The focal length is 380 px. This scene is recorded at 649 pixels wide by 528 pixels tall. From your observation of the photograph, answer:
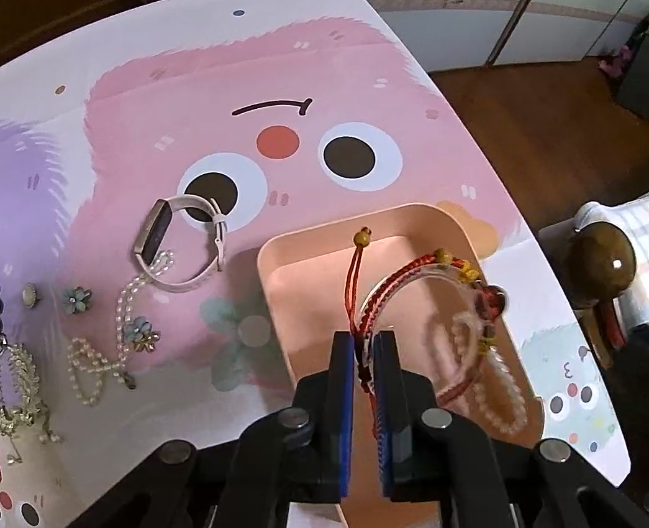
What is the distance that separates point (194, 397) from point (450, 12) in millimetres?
1263

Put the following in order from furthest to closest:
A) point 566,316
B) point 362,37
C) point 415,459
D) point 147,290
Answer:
point 362,37, point 566,316, point 147,290, point 415,459

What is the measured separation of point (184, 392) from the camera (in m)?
0.22

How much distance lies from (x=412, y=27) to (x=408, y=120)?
94.2 cm

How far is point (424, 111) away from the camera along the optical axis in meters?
0.33

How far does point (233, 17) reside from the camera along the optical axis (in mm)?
352

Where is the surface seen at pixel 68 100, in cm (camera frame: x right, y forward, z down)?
(-26.0, 29.5, -15.8)

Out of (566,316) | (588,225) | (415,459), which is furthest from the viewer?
(588,225)

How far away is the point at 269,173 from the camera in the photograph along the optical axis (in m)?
0.28

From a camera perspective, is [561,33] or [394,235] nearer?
[394,235]

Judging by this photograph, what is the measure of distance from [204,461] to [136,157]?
0.27 meters

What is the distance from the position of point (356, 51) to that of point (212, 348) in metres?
0.31

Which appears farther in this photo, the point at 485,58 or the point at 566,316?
the point at 485,58

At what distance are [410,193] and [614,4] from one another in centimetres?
187.2

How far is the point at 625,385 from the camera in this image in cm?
10.1

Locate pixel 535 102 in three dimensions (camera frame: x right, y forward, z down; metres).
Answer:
(0.867, 1.316, -0.668)

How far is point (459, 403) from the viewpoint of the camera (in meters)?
0.23

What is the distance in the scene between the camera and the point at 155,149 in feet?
0.93

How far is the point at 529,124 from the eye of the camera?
49.68 inches

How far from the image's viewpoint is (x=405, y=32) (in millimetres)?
1025

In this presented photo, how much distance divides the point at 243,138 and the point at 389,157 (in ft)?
0.40

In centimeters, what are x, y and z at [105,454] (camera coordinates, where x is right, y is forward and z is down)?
(-14.8, 20.1, 12.6)

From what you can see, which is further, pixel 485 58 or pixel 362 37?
pixel 485 58
